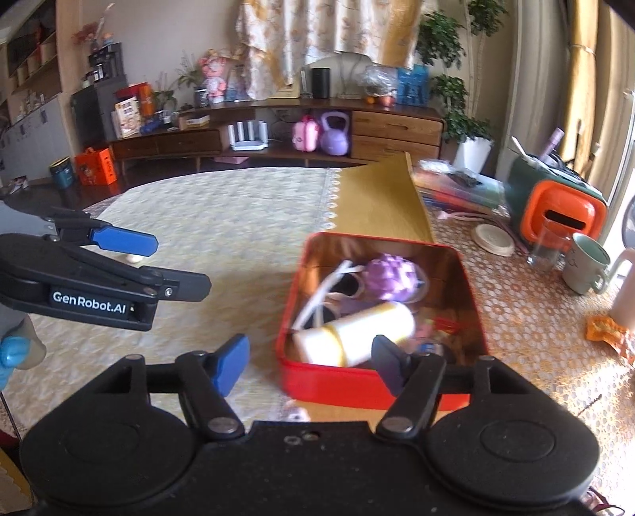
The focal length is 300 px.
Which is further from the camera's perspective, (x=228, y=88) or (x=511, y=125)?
(x=228, y=88)

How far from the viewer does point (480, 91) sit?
4.165ft

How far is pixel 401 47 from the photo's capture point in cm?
128.3

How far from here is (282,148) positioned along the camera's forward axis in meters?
1.785

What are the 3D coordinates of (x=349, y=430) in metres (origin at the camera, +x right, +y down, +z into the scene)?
(0.008, 0.034, 0.056)

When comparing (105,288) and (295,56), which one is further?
(295,56)

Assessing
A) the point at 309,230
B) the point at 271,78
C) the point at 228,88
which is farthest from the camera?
the point at 228,88

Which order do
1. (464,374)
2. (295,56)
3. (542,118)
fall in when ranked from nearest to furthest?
(464,374) → (542,118) → (295,56)

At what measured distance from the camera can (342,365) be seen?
241mm

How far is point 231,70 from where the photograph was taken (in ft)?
5.515

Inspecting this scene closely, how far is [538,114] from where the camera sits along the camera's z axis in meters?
1.040

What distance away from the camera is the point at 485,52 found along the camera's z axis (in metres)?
1.099

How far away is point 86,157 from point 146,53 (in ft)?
3.386

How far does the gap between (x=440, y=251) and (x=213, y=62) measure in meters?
2.085

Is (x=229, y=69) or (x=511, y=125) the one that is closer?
(x=511, y=125)

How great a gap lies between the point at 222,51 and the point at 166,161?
1.032 m

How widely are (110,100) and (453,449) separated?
2.853 metres

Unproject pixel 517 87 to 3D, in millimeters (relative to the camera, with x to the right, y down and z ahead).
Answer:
(1111, -991, 1070)

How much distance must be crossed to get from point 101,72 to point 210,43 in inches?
43.83

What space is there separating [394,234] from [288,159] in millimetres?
1580

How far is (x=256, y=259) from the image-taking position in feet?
1.362

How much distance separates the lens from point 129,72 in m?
1.795

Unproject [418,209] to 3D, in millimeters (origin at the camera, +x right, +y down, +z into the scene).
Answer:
(187, -108, 490)
